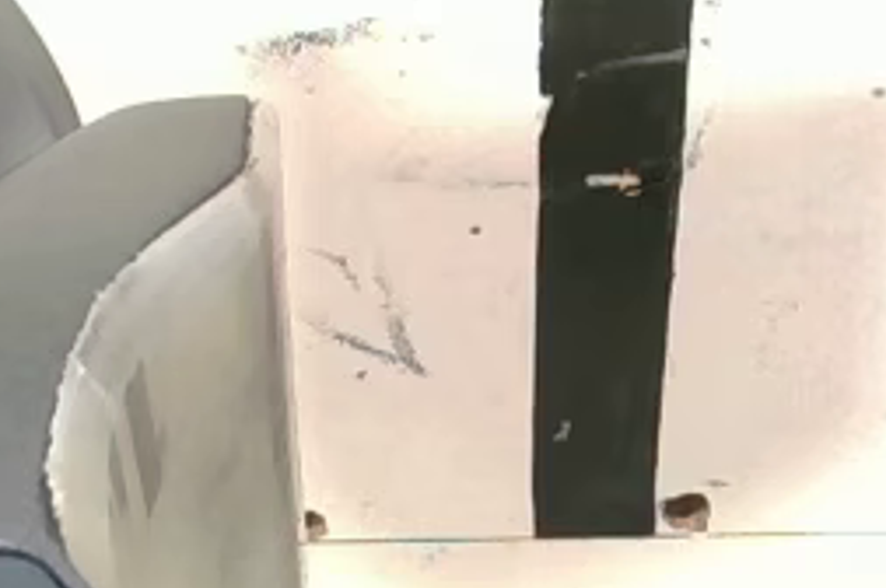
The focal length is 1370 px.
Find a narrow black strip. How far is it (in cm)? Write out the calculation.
Position in the image: (628, 29)
Edges: (540, 36), (687, 45)
Span in pixels = sqrt((687 - 540)^2 + (45 - 36)^2) = 147 px
Physical span ≈ 2.0 cm
Distance from the camera = focal length * physical span / span in pixels = 1370 * 2.0 / 147 = 18.6 cm
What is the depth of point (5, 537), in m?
0.073
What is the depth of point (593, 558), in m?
0.234
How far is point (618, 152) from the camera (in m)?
0.194
